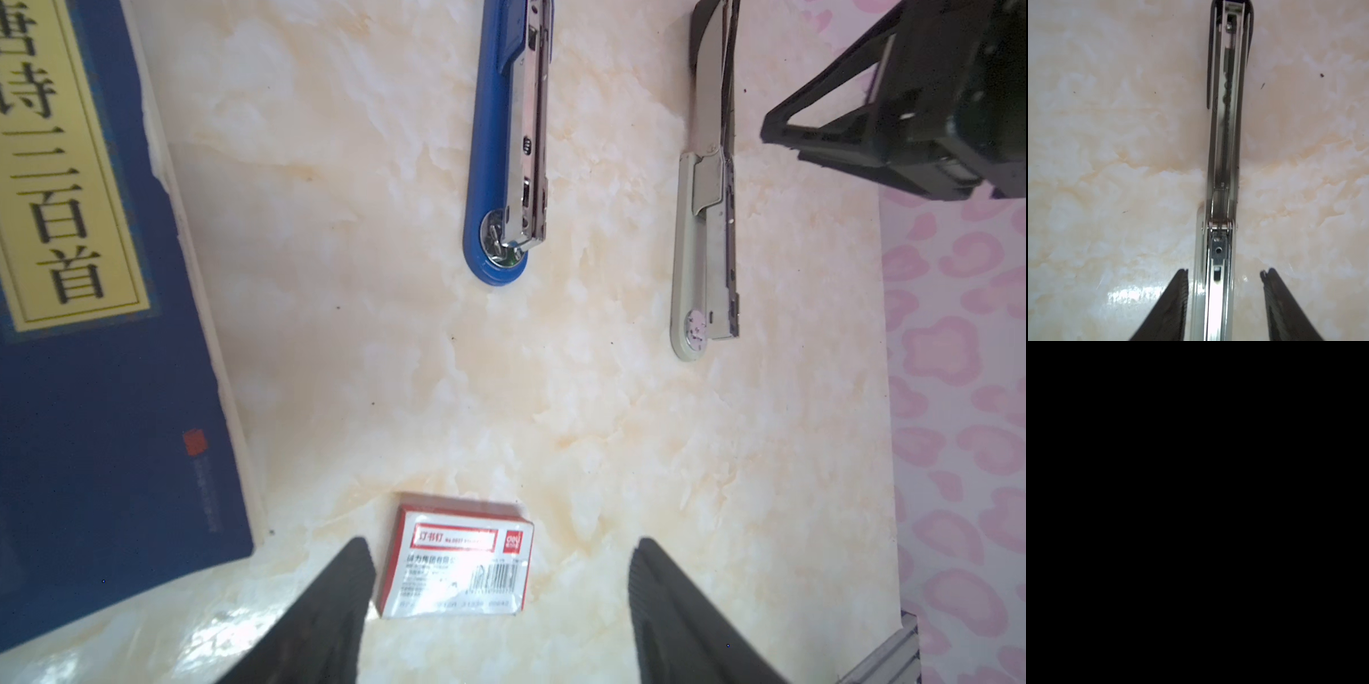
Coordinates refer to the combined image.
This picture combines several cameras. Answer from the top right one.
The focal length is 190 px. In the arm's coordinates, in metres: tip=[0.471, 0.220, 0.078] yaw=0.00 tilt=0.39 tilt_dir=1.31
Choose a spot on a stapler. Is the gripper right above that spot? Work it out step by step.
Stapler: at (1224, 132)
Where the gripper would land: (1217, 242)
Gap right in the image ≈ 0.005 m
Gap up in the image ≈ 0.071 m
Image right, in the arm's axes = (cos(yaw), sin(yaw)) = (cos(0.00), sin(0.00)) = (1.000, 0.000)
Image up, in the arm's axes = (-sin(yaw), cos(yaw)) = (0.000, 1.000)
Move = gap right × image right + gap up × image up = 0.005 × (1.000, 0.000) + 0.071 × (0.000, 1.000) = (0.005, 0.071) m
New position = tip + move = (0.471, 0.220) + (0.005, 0.071) = (0.476, 0.291) m
Distance to move = √(0.005² + 0.071²) = 0.071 m
Lined up (within 0.02 m)? 0.071 ≥ 0.02, so no
